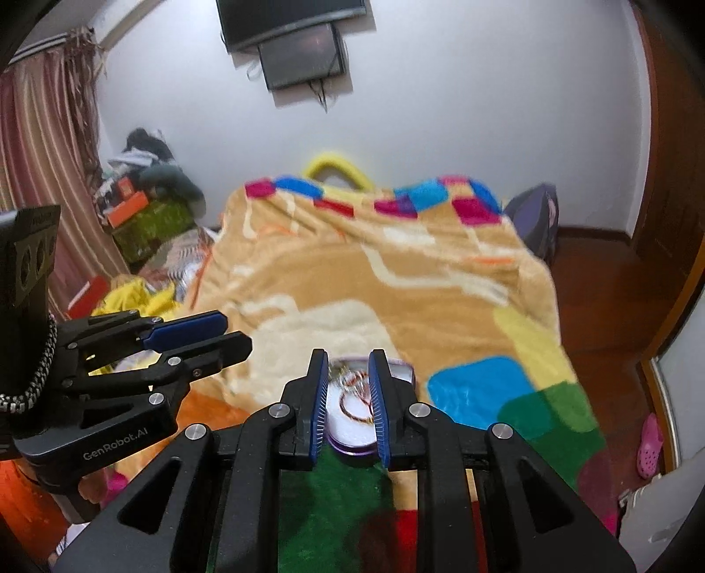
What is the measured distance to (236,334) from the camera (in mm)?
140

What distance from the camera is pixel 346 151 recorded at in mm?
1288

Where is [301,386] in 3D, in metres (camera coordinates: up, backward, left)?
(-0.034, -0.093, 0.015)

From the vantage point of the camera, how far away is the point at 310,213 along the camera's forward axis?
0.633m

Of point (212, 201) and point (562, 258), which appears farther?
point (212, 201)

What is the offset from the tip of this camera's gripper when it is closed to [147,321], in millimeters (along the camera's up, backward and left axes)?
(18, -8, 123)

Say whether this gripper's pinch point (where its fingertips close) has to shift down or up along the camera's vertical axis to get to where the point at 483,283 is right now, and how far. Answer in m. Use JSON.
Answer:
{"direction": "up", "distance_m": 0.049}

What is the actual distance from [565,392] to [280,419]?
28.5 cm

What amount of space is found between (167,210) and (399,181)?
143.5 centimetres

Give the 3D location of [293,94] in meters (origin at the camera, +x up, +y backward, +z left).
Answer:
(1.005, -1.111, 0.254)

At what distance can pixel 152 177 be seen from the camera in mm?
1242

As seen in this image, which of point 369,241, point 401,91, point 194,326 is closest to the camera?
point 194,326

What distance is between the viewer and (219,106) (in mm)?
1169

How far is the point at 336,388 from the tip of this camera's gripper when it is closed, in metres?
0.124

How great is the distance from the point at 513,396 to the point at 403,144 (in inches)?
51.84

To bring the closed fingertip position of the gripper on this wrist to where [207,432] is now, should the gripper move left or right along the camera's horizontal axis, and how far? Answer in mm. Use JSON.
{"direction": "left", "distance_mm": 40}

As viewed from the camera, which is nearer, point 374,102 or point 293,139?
point 374,102

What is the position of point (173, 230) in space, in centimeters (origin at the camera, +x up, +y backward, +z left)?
(39.8, -149.6, 110.7)

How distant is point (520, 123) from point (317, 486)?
158.1cm

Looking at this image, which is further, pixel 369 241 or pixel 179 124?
pixel 179 124

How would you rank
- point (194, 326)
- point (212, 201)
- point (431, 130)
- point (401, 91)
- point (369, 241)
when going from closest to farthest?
point (194, 326), point (369, 241), point (401, 91), point (431, 130), point (212, 201)

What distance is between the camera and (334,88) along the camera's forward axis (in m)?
1.067

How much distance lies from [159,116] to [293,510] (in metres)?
2.054

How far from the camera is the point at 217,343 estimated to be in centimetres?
13.1

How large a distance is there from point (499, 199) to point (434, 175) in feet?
1.336

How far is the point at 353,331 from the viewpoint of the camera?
31.8cm

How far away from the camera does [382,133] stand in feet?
3.907
